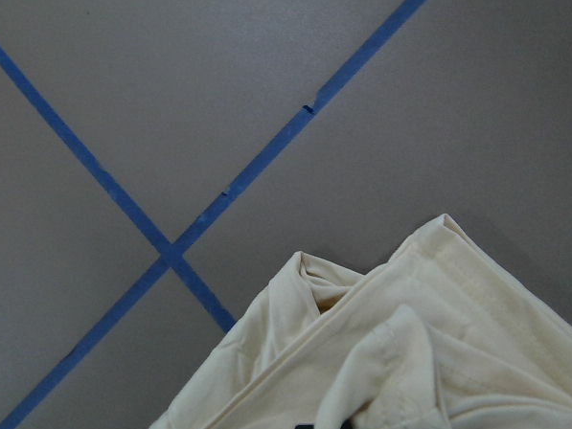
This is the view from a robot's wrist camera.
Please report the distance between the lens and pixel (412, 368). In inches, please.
8.3
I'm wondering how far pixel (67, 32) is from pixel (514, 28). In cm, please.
30.9
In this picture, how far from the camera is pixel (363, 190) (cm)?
25.8
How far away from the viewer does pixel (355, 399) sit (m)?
0.209
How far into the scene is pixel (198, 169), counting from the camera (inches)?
11.4
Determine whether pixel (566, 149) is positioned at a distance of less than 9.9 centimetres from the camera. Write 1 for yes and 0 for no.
0
